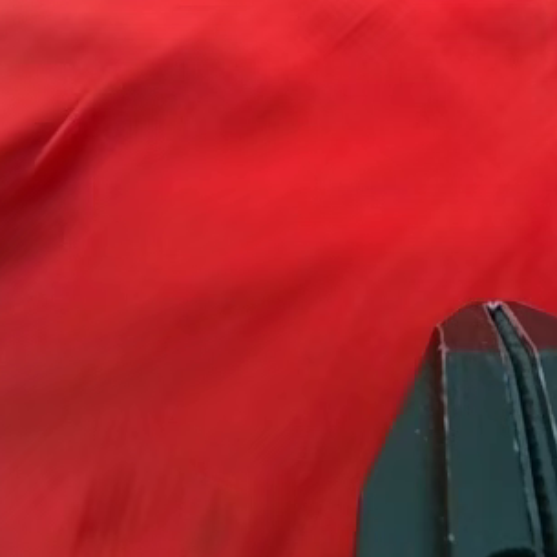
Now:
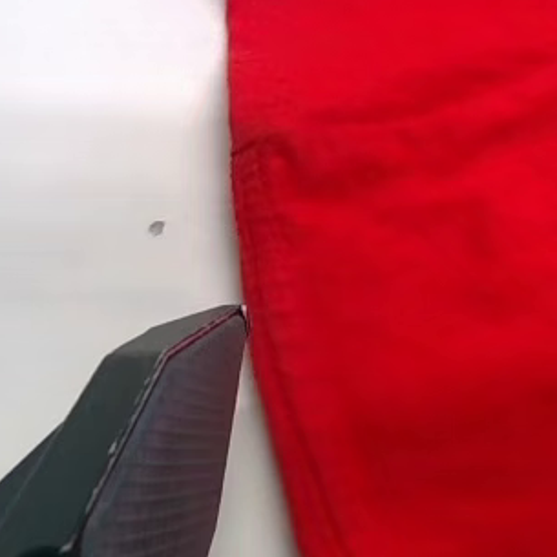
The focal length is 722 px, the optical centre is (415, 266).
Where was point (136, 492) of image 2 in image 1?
on the gripper
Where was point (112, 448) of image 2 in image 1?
on the gripper
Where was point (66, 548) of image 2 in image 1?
on the gripper
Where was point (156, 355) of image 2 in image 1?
on the gripper
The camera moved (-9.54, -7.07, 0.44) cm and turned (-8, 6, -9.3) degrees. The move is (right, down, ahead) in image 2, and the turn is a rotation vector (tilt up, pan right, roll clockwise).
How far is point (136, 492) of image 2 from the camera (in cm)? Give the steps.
Match in image 1: it moves with the camera, so can't triangulate
Depth: about 6.3 cm
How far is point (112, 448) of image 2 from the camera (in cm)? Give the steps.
Match in image 1: it moves with the camera, so can't triangulate
Depth: about 6.2 cm
